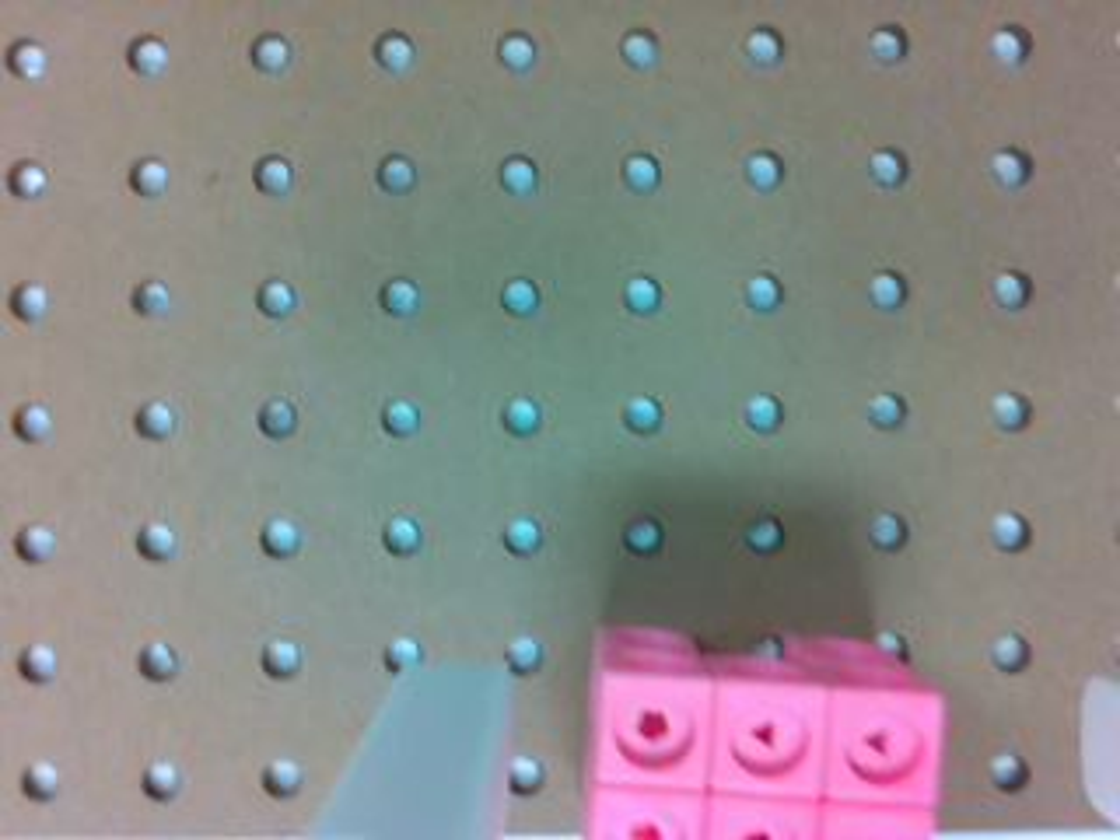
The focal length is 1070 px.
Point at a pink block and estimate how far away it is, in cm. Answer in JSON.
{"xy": [771, 705], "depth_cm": 18.5}
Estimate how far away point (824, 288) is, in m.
0.222
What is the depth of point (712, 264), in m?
0.222
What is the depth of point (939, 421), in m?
0.223
